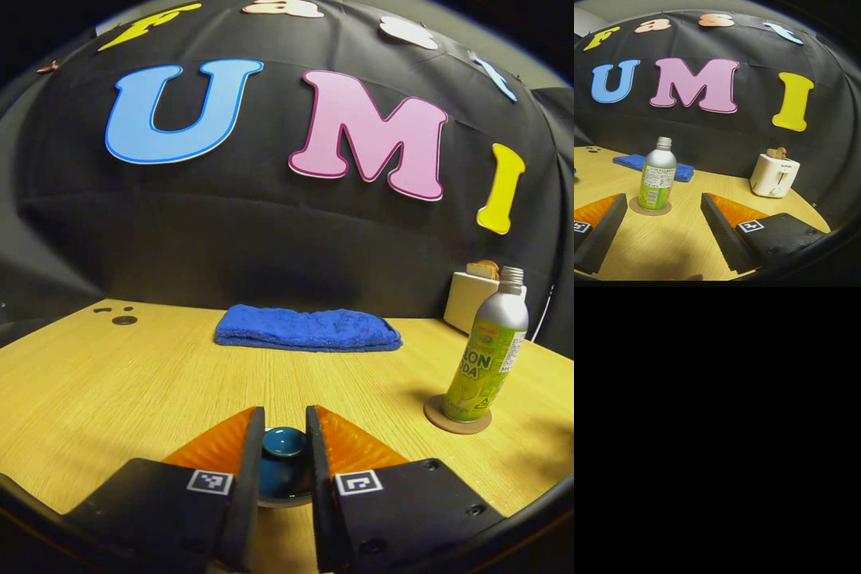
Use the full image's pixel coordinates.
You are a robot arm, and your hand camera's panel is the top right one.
the white toaster at 775,173 distance from viewpoint: 441 mm
the spot at pixel 708,200 depth value: 128 mm
nearer item, the round cork coaster at 651,212 vs the folded blue towel at 635,162: the round cork coaster
camera distance the spot at pixel 630,142 minus the spot at pixel 680,227: 385 mm
the spot at pixel 748,164 distance from viewpoint: 656 mm
more distant of the spot at pixel 637,212 / the spot at pixel 642,249: the spot at pixel 637,212
the spot at pixel 680,227 distance from the white toaster at 775,173: 356 mm
distance camera to the spot at pixel 642,242: 138 mm
